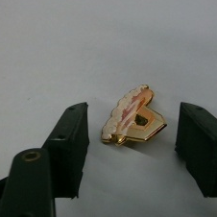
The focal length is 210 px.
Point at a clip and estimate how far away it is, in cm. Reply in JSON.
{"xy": [133, 116], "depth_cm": 10.7}
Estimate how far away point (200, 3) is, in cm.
15.1
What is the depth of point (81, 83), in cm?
12.6
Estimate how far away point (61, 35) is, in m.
0.142
